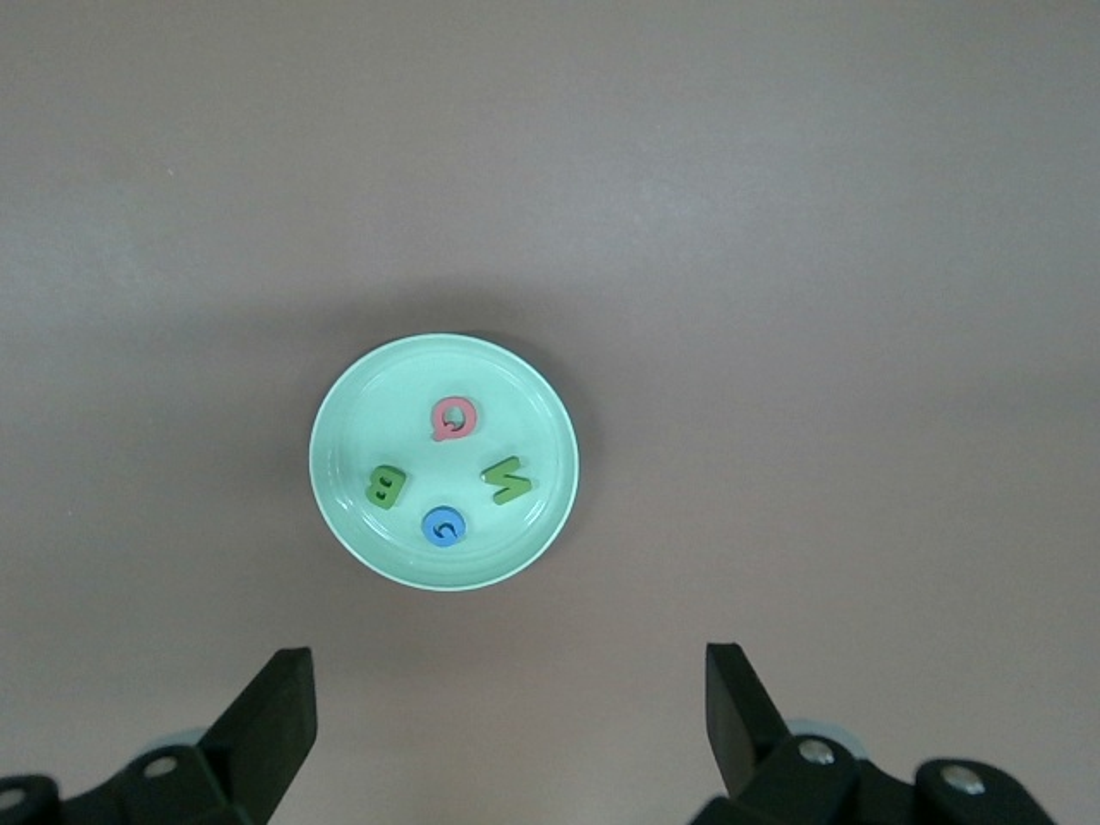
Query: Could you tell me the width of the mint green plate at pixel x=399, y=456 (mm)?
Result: 197mm
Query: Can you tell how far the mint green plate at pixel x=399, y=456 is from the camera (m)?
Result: 0.510m
